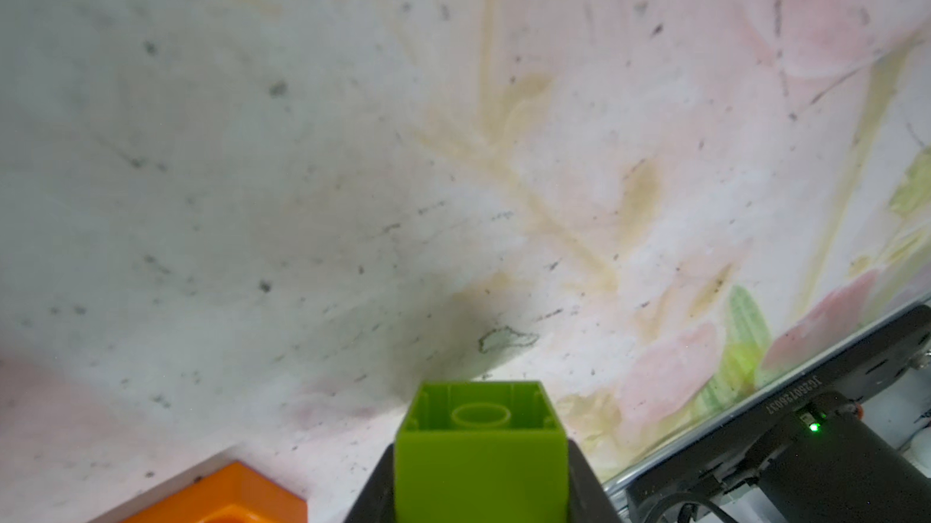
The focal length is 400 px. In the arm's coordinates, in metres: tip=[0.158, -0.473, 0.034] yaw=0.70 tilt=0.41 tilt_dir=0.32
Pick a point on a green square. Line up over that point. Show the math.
Green square: pixel (481, 479)
Going straight down, the gripper lands at: (479, 465)
Gap right in the image ≈ -0.005 m
Gap up in the image ≈ 0.022 m, ignoring height (the point only appears below the landing spot because of the viewpoint)
Image right, in the arm's axes = (cos(yaw), sin(yaw)) = (cos(0.70), sin(0.70)) = (0.765, 0.644)
Image up, in the arm's axes = (-sin(yaw), cos(yaw)) = (-0.644, 0.765)
Move = gap right × image right + gap up × image up = -0.005 × (0.765, 0.644) + 0.022 × (-0.644, 0.765) = (-0.018, 0.014) m
Target = tip + move = (0.158, -0.473) + (-0.018, 0.014) = (0.140, -0.459) m
Distance to move = √((-0.018)² + 0.014²) = 0.023 m
Lined up before the move (within 0.02 m)? 0.023 ≥ 0.02, so no
